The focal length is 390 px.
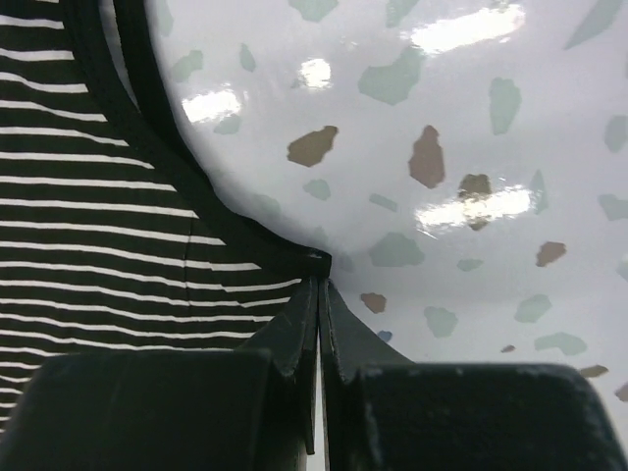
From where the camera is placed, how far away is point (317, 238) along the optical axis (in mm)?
148

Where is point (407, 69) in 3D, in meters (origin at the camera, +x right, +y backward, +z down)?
(0.027, -0.123, -0.055)

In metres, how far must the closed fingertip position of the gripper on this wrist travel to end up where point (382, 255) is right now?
0.03

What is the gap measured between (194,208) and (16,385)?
141 mm

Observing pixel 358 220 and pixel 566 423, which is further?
pixel 358 220

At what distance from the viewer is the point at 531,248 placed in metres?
0.14

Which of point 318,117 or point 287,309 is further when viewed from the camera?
point 318,117

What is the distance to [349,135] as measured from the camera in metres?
0.13

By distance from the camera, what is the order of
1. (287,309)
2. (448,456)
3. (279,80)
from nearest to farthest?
(448,456) < (287,309) < (279,80)

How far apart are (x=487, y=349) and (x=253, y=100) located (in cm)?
13.3

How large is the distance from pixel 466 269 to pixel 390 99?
68 millimetres

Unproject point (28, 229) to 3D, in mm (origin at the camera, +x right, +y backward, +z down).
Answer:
(-122, -158, -5)

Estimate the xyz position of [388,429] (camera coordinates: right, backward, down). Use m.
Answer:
(0.005, -0.030, 0.015)

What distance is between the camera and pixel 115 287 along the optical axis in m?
0.16

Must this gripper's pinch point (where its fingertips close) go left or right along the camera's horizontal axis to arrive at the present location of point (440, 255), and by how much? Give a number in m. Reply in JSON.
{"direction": "right", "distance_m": 0.046}

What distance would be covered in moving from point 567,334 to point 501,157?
0.08m

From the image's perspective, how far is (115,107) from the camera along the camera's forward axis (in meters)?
0.13

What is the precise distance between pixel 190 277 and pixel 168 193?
35mm

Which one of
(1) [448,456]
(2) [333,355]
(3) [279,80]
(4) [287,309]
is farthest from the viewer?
(3) [279,80]

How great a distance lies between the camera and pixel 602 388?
0.16 meters

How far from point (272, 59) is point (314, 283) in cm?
7.7

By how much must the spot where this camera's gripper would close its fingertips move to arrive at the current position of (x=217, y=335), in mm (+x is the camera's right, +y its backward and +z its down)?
(-44, -18, 23)

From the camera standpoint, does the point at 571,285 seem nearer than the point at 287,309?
No

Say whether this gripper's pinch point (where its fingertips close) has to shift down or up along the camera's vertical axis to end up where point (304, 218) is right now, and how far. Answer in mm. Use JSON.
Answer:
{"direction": "up", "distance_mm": 27}

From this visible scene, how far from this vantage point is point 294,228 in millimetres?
148

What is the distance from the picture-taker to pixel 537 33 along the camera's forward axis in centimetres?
11.5

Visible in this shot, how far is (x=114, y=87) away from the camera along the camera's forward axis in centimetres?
13.2
